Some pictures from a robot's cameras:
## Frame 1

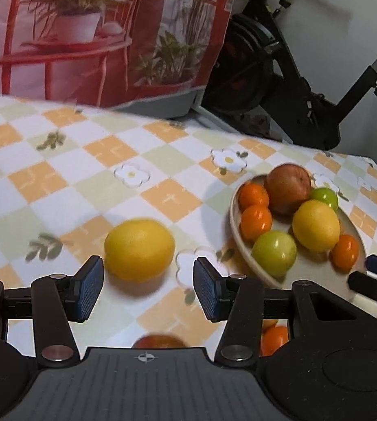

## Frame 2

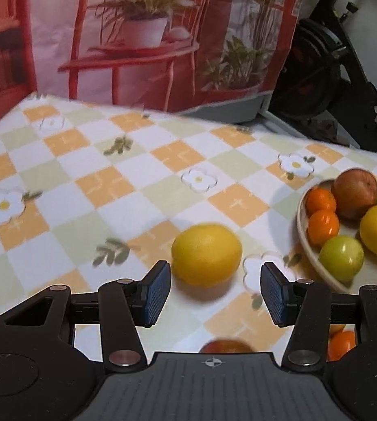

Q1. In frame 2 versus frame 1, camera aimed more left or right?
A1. left

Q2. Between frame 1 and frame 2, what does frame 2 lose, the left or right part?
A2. right

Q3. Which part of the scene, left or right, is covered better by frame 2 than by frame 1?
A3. left

